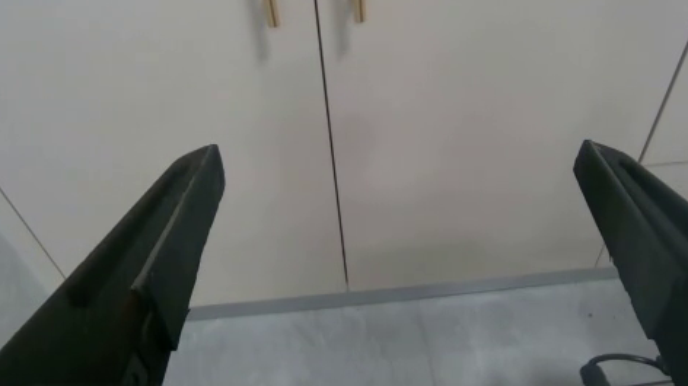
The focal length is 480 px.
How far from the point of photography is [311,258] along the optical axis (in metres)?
0.696

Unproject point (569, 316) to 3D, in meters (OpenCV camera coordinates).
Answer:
(0.386, 0.213, 0.802)

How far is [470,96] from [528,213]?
226 millimetres

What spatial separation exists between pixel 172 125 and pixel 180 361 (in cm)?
44.5

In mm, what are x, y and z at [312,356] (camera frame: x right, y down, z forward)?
(-51, 267, 789)

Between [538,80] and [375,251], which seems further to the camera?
[375,251]

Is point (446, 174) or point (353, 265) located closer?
point (446, 174)

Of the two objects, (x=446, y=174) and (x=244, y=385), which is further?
(x=244, y=385)

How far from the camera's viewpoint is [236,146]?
1.820 feet

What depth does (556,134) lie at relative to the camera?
57.6cm

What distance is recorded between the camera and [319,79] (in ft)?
1.658

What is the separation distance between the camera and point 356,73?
19.85 inches

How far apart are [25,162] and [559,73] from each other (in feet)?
1.983

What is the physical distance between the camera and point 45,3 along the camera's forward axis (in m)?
0.435

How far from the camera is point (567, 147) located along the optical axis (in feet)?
1.939

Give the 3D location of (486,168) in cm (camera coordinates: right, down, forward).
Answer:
(18.2, -3.2, 60.4)

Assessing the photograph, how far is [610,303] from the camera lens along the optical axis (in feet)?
2.675

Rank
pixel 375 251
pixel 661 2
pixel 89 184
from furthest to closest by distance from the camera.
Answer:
1. pixel 375 251
2. pixel 89 184
3. pixel 661 2

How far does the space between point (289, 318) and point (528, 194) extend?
1.503 ft

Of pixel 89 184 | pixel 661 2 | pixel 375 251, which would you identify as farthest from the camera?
pixel 375 251

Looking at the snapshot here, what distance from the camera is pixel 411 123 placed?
55.0 cm

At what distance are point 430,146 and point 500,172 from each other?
0.110 m

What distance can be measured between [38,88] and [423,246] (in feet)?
1.665
